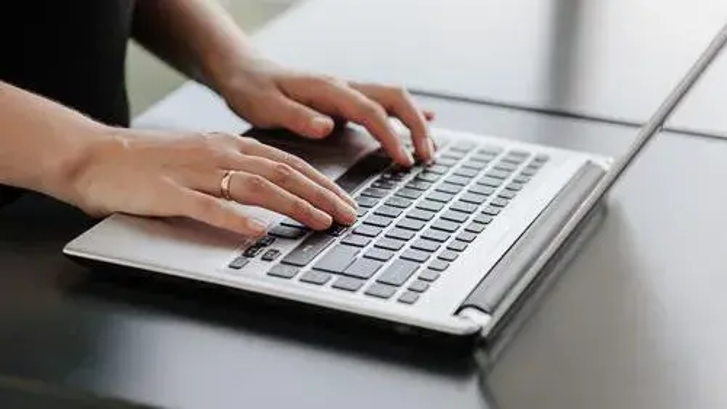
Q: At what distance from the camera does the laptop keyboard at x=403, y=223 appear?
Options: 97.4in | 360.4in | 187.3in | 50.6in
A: 50.6in
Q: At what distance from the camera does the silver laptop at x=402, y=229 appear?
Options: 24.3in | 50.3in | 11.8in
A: 50.3in
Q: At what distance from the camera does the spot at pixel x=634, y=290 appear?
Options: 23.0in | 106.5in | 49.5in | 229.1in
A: 49.5in
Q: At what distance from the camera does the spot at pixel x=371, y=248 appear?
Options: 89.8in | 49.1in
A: 49.1in
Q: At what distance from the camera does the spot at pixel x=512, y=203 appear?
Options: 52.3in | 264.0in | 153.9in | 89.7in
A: 52.3in
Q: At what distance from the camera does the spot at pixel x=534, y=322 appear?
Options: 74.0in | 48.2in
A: 48.2in
